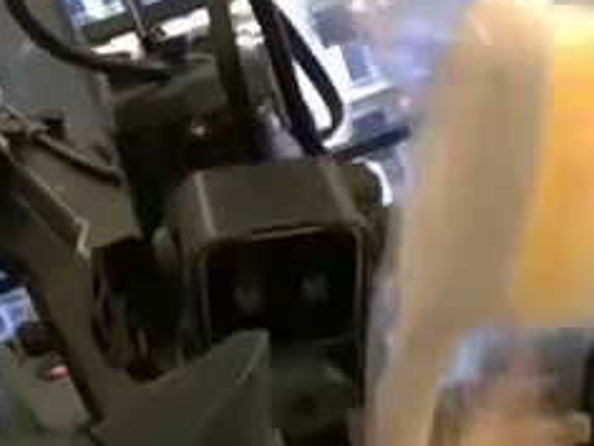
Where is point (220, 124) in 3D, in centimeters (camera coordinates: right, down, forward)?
(-2.5, -3.3, 27.5)

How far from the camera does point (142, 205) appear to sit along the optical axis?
28.8cm

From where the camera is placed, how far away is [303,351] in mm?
239

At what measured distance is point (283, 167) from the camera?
240 millimetres

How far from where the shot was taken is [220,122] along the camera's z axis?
10.83 inches

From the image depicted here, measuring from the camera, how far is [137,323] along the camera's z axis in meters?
0.324

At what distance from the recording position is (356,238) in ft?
0.735

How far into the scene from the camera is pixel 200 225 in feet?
0.725

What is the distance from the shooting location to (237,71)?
0.275 m

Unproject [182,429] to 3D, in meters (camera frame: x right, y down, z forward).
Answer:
(-0.010, 0.019, 0.075)

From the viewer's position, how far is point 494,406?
103mm

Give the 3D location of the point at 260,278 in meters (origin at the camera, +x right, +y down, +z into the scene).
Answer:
(-0.009, 0.015, 0.225)
